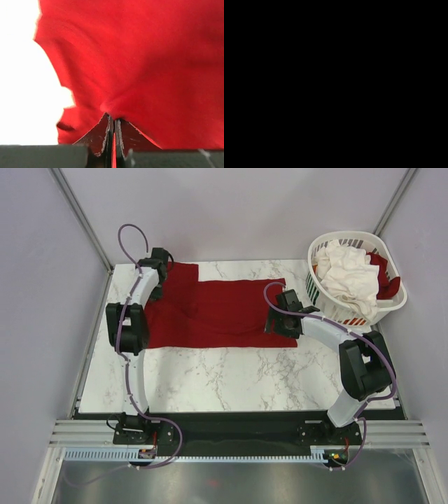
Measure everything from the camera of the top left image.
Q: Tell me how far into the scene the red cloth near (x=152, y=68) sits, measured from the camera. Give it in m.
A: 0.183
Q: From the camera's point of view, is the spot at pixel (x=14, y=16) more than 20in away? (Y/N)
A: N
